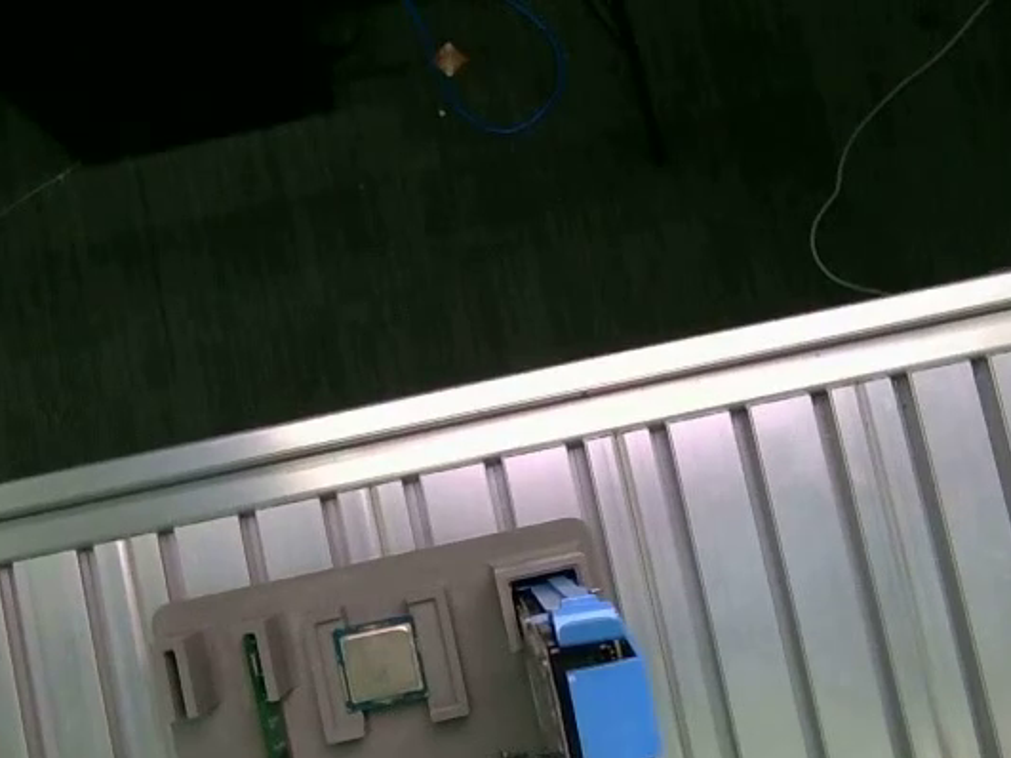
**the depth at the processor chip at x=377, y=656, in m? Leave out the unit.**
0.329

**Planning a pinch grasp on the processor chip at x=377, y=656: how wide is it, in m? Leave out the unit.**
0.033

